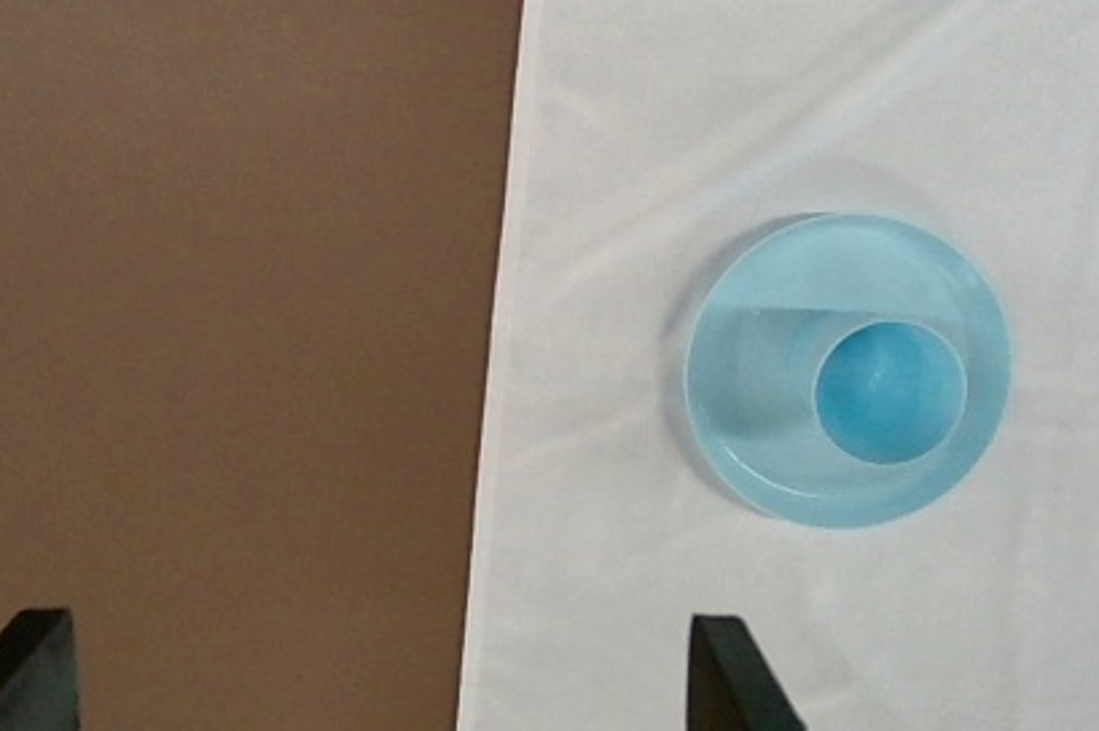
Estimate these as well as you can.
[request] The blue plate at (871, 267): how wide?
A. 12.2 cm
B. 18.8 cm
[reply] B
